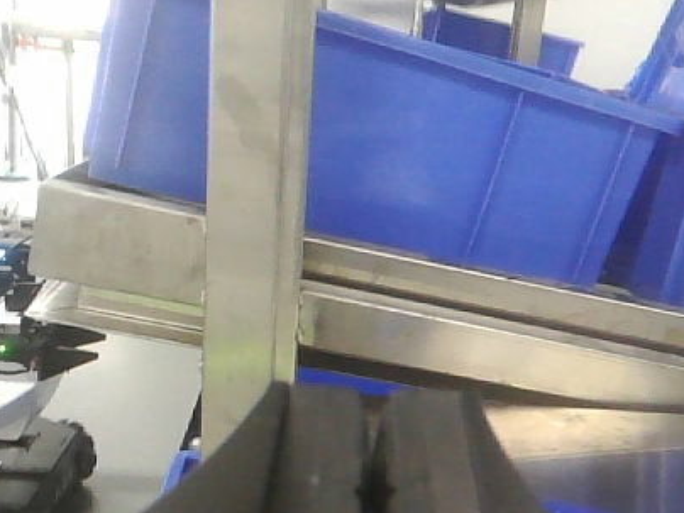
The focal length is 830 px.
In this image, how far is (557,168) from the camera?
671mm

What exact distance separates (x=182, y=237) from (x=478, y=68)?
25.4cm

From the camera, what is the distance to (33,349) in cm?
113.2

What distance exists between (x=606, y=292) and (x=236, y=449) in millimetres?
622

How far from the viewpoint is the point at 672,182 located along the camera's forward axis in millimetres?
689

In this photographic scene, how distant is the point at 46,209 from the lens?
584 mm

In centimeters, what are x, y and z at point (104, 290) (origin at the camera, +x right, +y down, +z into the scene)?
(-17.0, 2.4, 60.3)

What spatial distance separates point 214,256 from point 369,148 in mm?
171

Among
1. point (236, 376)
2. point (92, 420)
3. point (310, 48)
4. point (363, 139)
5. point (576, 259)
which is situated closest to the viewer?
point (310, 48)

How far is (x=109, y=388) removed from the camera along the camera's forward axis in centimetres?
214.8

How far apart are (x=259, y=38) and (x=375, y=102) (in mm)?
150

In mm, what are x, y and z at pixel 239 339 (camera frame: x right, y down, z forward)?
(-68, 55, 554)

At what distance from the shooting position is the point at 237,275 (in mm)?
545

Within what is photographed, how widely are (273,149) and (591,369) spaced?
273 mm

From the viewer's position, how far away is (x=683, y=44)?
2.564 ft

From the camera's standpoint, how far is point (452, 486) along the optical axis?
89mm

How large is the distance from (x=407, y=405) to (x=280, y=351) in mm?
461

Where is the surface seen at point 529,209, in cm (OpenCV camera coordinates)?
(15.2, -3.9, 67.7)

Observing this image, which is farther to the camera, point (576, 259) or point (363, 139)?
point (576, 259)

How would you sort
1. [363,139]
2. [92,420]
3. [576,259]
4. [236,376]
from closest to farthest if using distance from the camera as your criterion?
1. [236,376]
2. [363,139]
3. [576,259]
4. [92,420]

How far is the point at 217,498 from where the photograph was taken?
0.086 metres

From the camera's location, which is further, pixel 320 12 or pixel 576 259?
pixel 576 259

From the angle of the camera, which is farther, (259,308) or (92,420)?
(92,420)
